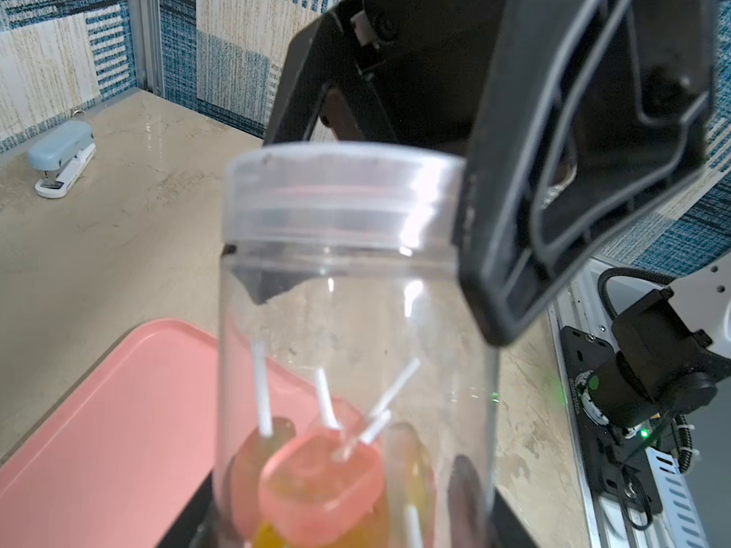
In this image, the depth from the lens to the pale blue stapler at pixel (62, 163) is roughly 410 mm.
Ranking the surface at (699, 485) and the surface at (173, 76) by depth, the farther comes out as the surface at (173, 76).
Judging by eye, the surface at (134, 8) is 575 mm from the camera.
